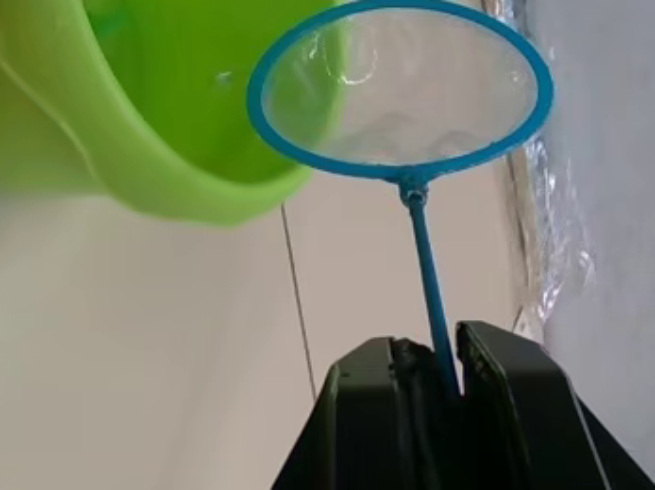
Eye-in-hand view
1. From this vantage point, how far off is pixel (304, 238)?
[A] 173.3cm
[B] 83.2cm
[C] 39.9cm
C
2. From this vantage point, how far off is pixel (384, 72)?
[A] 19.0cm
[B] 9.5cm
A
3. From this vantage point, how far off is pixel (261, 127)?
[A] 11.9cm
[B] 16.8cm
B
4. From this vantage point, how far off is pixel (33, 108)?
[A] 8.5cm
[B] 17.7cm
B
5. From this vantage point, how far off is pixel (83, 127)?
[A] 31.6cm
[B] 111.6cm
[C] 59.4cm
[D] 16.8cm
D
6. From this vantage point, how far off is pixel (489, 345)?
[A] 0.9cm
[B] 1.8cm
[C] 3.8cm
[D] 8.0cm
D
